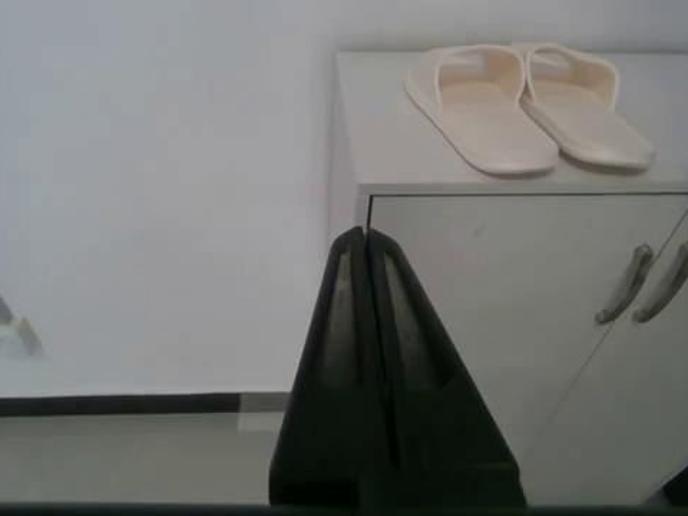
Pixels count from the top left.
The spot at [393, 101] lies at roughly 47.5 cm from the camera.
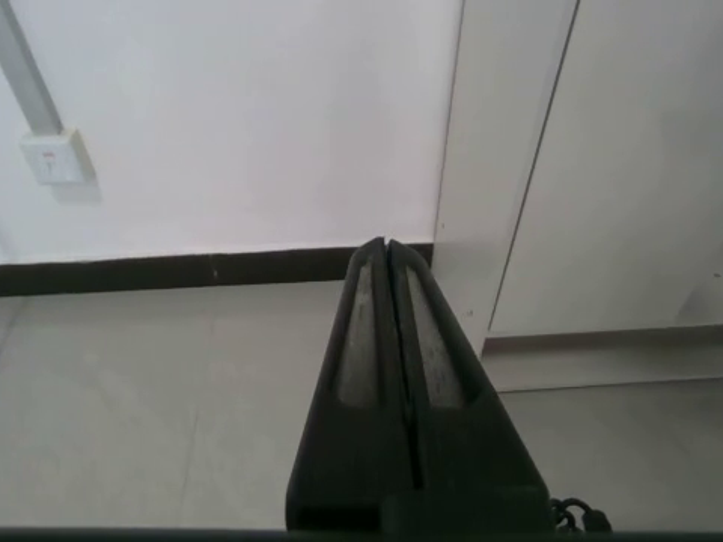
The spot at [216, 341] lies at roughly 84.1 cm from the camera.
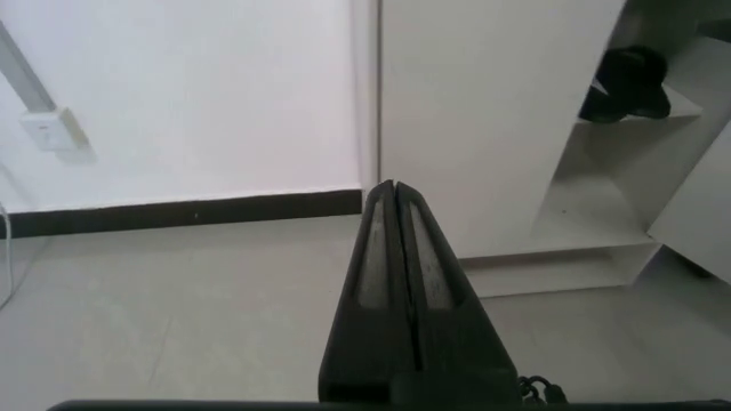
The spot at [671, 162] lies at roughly 64.1 cm from the camera.
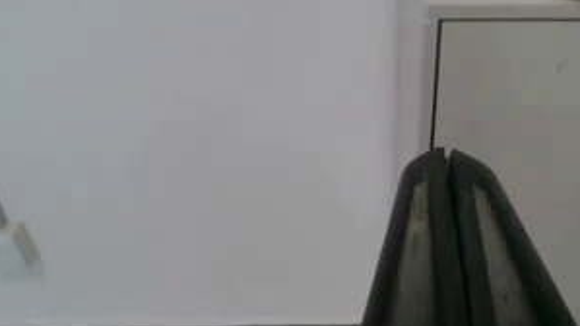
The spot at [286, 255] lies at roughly 102.1 cm from the camera.
